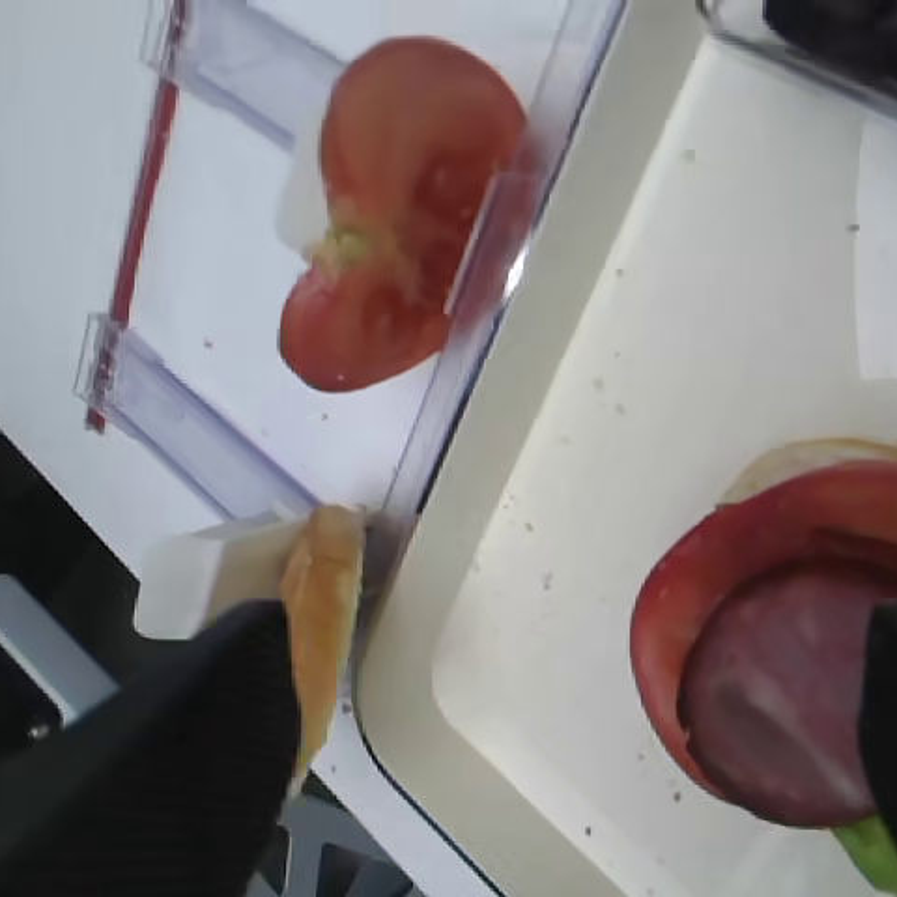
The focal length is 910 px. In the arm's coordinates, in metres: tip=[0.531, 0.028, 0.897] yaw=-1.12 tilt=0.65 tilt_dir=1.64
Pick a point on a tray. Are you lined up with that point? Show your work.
Tray: at (789, 290)
Where the gripper would land, going straight down: (827, 525)
Error right in the image: about -0.021 m
Error up in the image: about 0.049 m
Image right, in the arm's axes = (cos(yaw), sin(yaw)) = (cos(-1.12), sin(-1.12)) = (0.436, -0.900)
Image up, in the arm's axes = (-sin(yaw), cos(yaw)) = (0.900, 0.436)
Move = error right * image right + error up * image up = -0.021 * (0.436, -0.900) + 0.049 * (0.900, 0.436) = (0.035, 0.040) m
Target = tip + move = (0.531, 0.028) + (0.035, 0.040) = (0.566, 0.068) m
Distance to move = sqrt(0.035^2 + 0.040^2) = 0.053 m
Lined up (within 0.02 m)? 0.053 >= 0.02, so no
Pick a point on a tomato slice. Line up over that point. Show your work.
Tomato slice: at (423, 122)
Where the gripper would land, going straight down: (827, 525)
Error right in the image: about -0.093 m
Error up in the image: about 0.087 m
Image right, in the arm's axes = (cos(yaw), sin(yaw)) = (cos(-1.12), sin(-1.12)) = (0.436, -0.900)
Image up, in the arm's axes = (-sin(yaw), cos(yaw)) = (0.900, 0.436)
Move = error right * image right + error up * image up = -0.093 * (0.436, -0.900) + 0.087 * (0.900, 0.436) = (0.038, 0.122) m
Target = tip + move = (0.531, 0.028) + (0.038, 0.122) = (0.569, 0.150) m
Distance to move = sqrt(0.038^2 + 0.122^2) = 0.128 m
Already lined up (within 0.02 m)? 0.128 >= 0.02, so no
